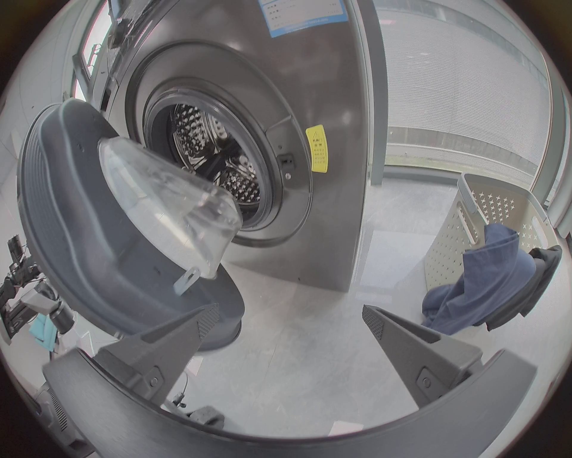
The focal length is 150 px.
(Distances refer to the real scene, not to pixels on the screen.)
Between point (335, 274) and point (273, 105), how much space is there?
0.381 meters

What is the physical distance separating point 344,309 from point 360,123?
1.674 feet

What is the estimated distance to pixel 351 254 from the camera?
11.62 inches

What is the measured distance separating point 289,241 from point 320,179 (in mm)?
174

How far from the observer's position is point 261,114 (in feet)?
0.498

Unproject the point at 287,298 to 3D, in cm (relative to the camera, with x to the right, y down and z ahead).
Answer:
(0.5, 25.5, 53.4)

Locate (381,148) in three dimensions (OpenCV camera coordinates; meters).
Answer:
(0.464, -0.392, 0.633)

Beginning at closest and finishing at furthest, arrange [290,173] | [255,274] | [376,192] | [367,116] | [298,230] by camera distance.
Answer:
[367,116] < [290,173] < [298,230] < [255,274] < [376,192]

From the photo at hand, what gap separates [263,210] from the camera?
283 mm

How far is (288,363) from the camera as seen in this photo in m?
0.386

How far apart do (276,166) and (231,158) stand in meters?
0.476

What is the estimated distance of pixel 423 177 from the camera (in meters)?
0.702

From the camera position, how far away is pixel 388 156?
2.574 feet

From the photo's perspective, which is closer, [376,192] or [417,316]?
[417,316]

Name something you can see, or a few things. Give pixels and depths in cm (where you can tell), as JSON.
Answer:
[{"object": "drum", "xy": [208, 156], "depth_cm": 54.6}, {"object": "open door", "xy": [88, 227]}, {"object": "basket", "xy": [501, 209]}]

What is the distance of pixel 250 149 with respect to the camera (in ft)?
0.632

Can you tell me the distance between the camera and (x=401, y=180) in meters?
0.775

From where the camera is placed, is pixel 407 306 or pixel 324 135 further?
pixel 407 306
